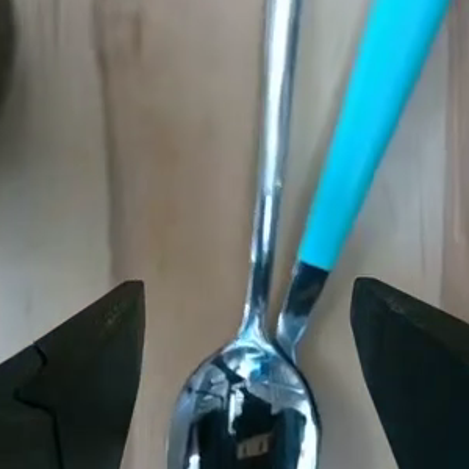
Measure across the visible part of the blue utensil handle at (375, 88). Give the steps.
Actual size ≈ 1.5 cm
Edges: (349, 79), (405, 99)
Size in the image = sqrt((405 - 349)^2 + (99 - 79)^2) = 59 px
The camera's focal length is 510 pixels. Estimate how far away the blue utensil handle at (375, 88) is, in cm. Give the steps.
Distance from the camera = focal length * actual size / size in the image = 510 * 1.5 / 59 = 13.0 cm
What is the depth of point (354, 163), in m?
0.133
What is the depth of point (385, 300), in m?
0.092
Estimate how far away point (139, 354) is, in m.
0.100
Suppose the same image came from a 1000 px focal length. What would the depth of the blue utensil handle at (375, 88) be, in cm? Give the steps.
Distance from the camera = focal length * actual size / size in the image = 1000 * 1.5 / 59 = 25.4 cm
